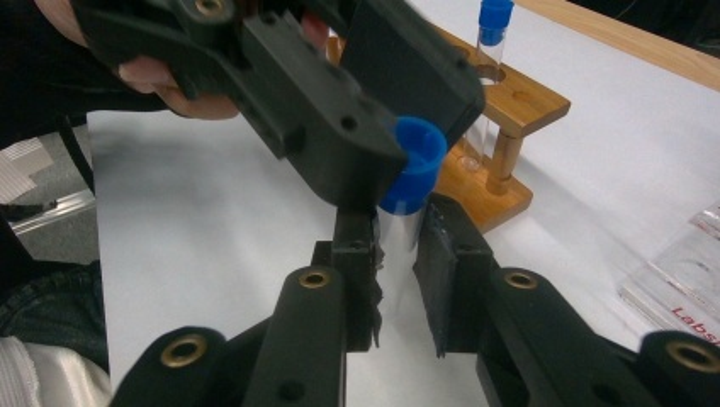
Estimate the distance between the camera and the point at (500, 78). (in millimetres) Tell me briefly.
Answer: Maybe 215 millimetres.
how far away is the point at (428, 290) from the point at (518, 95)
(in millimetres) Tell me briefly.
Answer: The distance is about 150 millimetres.
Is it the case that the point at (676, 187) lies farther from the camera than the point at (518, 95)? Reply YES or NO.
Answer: YES
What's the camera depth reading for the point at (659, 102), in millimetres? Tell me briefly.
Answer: 317 millimetres, roughly.
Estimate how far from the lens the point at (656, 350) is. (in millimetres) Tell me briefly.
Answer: Looks like 56 millimetres.
